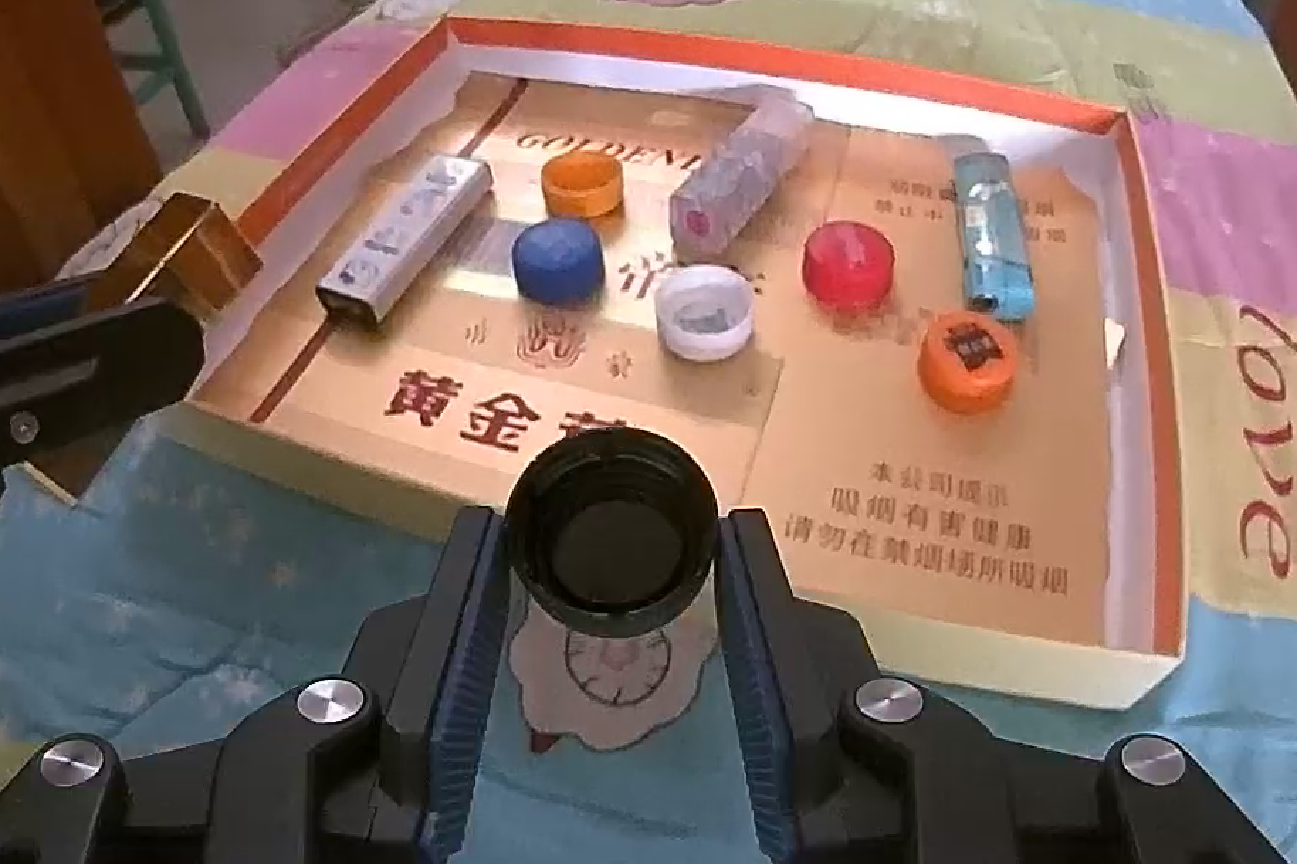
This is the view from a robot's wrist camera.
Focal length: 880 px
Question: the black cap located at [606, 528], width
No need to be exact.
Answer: 3cm

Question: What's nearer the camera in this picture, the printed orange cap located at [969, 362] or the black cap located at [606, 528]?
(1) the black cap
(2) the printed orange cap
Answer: (1) the black cap

